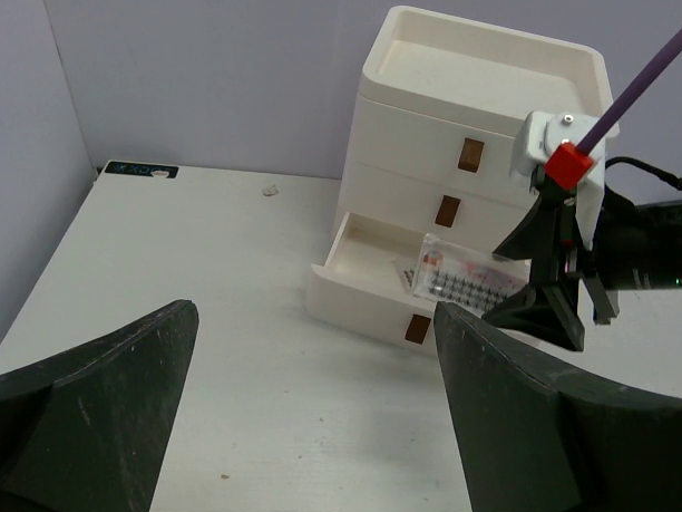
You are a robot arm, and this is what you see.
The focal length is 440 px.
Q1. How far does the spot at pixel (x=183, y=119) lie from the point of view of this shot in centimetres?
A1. 66.8 centimeters.

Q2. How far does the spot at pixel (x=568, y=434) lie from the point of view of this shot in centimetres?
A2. 6.7 centimeters.

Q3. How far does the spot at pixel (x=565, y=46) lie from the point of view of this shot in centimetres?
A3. 55.2 centimeters.

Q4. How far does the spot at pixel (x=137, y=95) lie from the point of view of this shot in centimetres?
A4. 63.7 centimeters.

